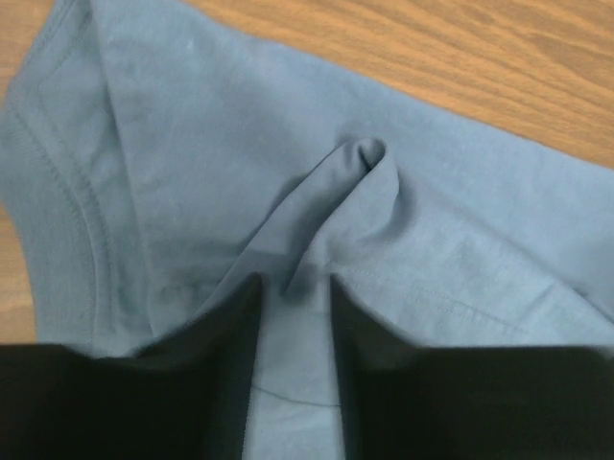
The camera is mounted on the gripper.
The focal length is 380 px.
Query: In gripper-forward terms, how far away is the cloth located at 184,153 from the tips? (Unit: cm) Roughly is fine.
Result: ~3 centimetres
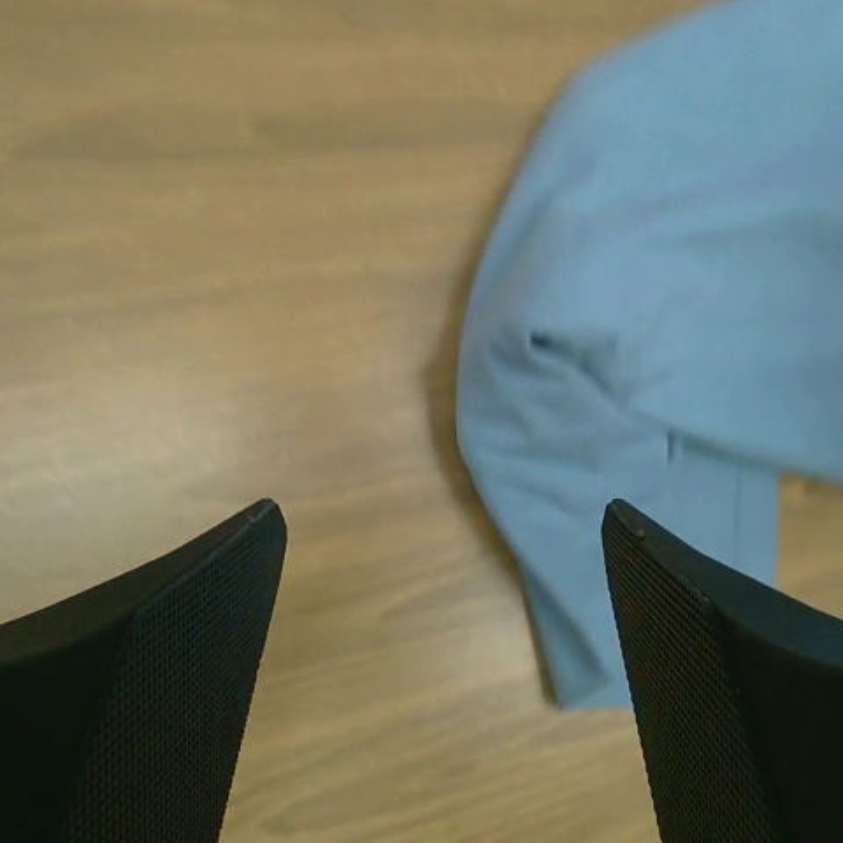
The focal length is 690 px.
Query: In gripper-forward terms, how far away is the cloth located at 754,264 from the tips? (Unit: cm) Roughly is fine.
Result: ~21 centimetres
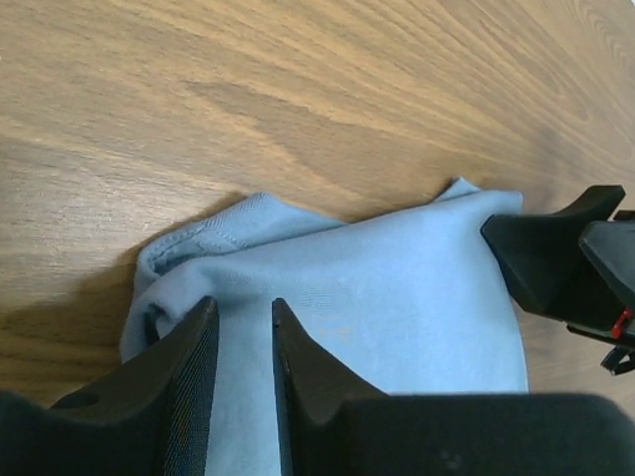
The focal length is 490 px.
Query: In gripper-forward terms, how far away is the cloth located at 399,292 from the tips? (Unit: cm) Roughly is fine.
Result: ~4 centimetres
